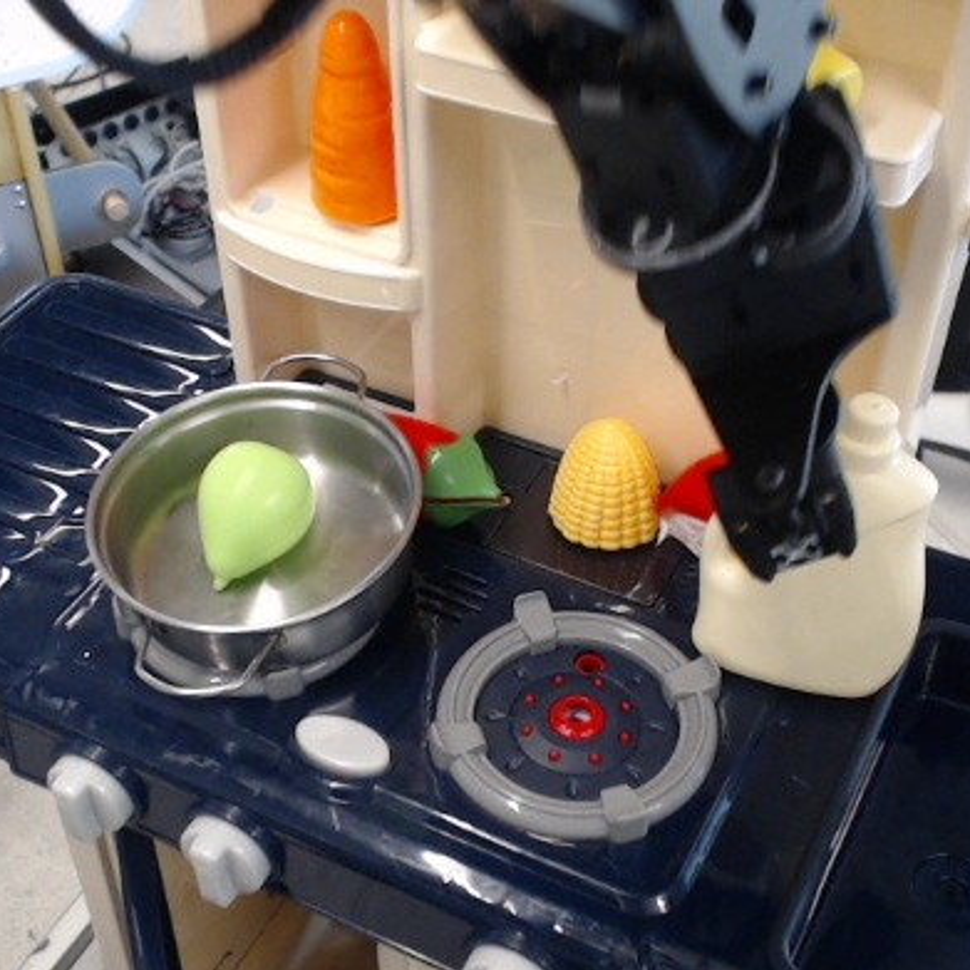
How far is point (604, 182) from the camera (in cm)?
28.9
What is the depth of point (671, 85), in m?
0.26
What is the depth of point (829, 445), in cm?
32.7
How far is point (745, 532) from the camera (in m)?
0.34
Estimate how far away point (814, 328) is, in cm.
32.1
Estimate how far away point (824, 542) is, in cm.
36.3
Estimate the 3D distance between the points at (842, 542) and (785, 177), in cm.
9.6
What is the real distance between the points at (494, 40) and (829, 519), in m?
0.13
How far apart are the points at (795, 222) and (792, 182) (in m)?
0.008
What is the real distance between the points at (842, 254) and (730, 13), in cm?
5.6
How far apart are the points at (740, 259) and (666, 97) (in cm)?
4.8
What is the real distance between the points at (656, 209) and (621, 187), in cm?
0.8
